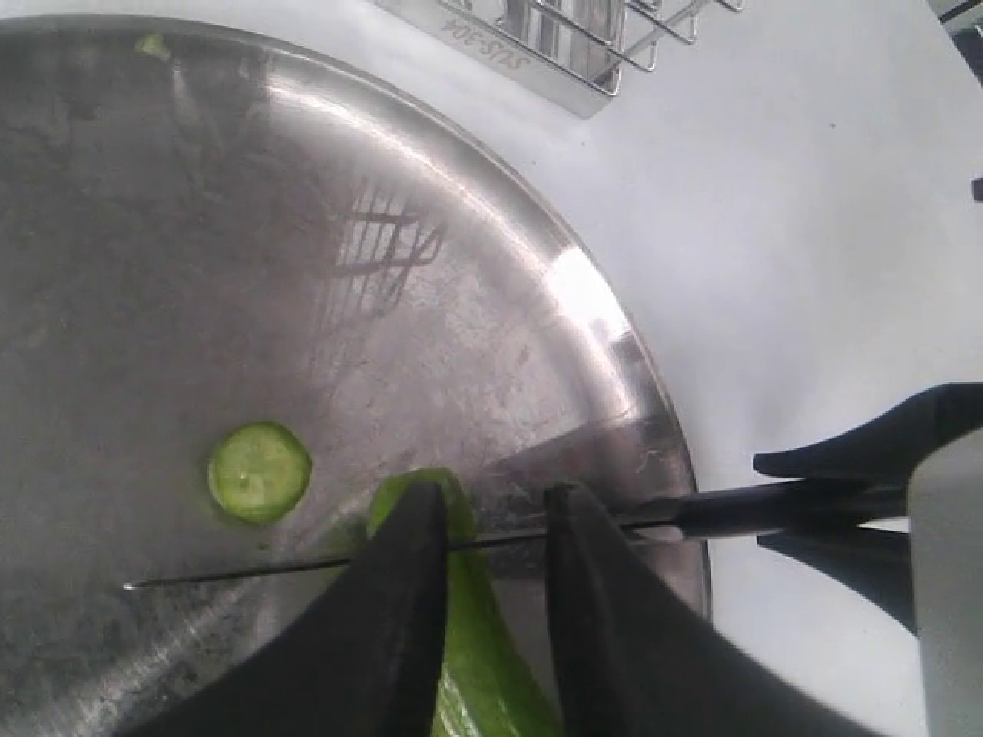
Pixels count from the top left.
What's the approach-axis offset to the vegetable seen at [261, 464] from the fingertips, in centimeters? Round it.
~4 centimeters
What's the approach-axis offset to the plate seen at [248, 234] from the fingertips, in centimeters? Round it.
~9 centimeters
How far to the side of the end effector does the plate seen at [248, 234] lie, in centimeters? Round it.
left 6 centimeters
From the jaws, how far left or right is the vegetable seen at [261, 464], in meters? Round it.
left 0.05 meters
